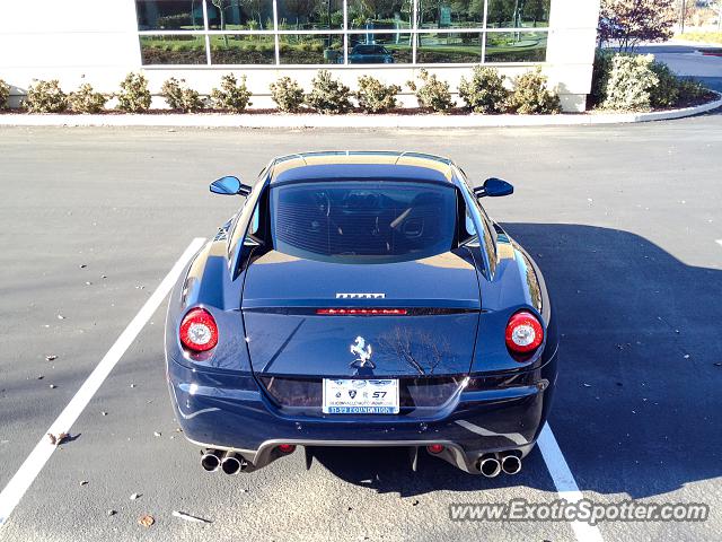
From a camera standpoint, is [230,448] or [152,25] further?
[152,25]

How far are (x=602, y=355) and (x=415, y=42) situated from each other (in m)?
13.1

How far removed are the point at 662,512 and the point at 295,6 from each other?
15.5 metres

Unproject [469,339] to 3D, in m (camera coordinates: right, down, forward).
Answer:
(0.48, 0.30, 3.07)

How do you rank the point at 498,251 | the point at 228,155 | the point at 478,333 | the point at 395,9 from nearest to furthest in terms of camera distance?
the point at 478,333 < the point at 498,251 < the point at 228,155 < the point at 395,9

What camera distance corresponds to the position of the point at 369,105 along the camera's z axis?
52.2 ft

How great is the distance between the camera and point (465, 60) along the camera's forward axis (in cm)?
1664

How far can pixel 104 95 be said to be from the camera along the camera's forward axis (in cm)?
1623

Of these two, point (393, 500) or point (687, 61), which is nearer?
point (393, 500)

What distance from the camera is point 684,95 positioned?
59.0 ft

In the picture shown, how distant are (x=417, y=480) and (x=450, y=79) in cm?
1429

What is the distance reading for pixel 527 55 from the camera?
650 inches

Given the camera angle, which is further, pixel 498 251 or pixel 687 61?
pixel 687 61

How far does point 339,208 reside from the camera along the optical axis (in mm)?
3891

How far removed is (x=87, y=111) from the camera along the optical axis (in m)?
16.0

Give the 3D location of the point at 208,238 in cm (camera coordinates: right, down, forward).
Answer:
(-164, -34, 754)

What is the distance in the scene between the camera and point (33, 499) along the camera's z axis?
11.3ft

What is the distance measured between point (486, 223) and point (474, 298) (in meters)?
1.02

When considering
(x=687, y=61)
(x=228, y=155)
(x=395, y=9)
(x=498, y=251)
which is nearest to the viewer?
(x=498, y=251)

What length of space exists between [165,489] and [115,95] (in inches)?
578

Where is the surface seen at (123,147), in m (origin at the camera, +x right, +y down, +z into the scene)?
(-4.39, -2.28, 13.01)

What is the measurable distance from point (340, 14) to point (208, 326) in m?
14.7

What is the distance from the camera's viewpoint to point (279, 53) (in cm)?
1677
